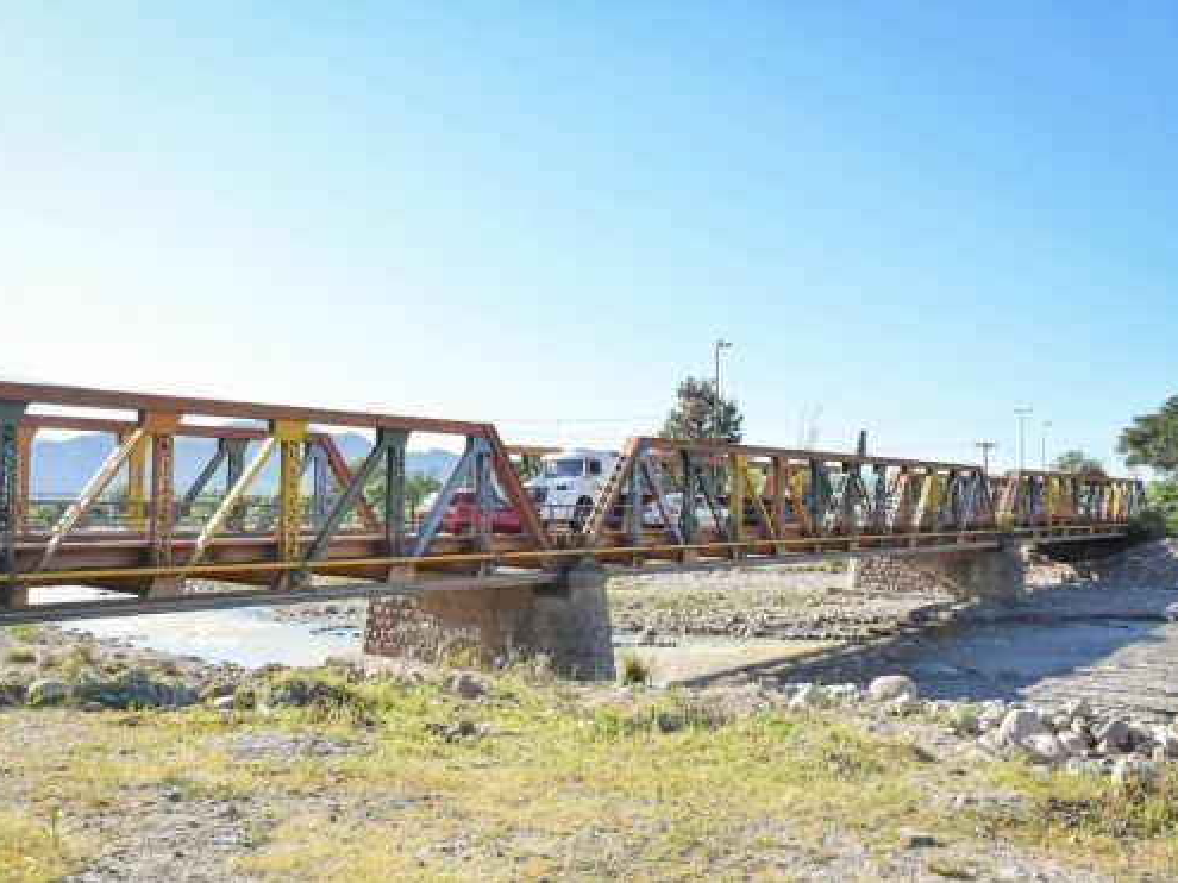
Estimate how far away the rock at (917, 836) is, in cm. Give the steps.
Endpoints: (900, 837), (938, 837)
Actual size ≈ 28.2 cm
Apparent size = 938 − 900 = 38 px
Focal length ≈ 1170 px
Depth = focal length × actual size ÷ apparent size = 1170 × 28.2 ÷ 38 = 868.3 cm
